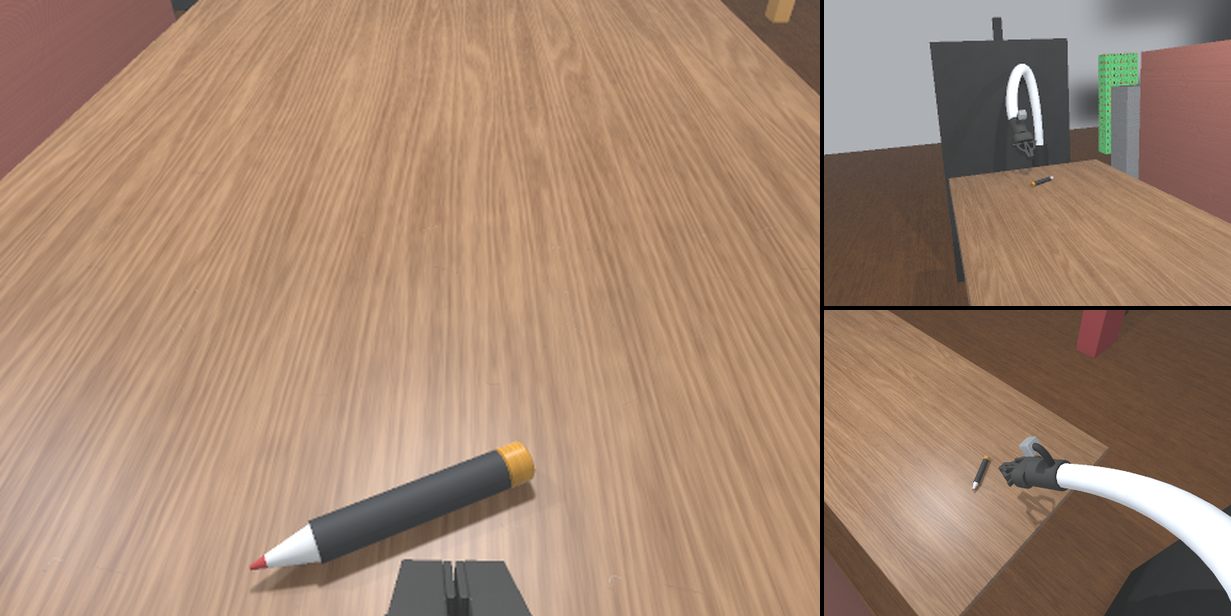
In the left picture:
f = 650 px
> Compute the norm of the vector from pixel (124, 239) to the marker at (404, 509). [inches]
Roughly 10.4 inches.
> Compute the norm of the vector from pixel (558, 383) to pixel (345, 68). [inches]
Roughly 16.7 inches.
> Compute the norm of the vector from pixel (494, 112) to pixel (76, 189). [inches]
Roughly 12.1 inches.
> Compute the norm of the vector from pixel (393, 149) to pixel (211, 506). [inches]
Roughly 11.8 inches.
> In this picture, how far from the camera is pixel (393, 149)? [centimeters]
Roughly 46.8 centimeters.
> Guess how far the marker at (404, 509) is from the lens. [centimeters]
Roughly 22.4 centimeters.
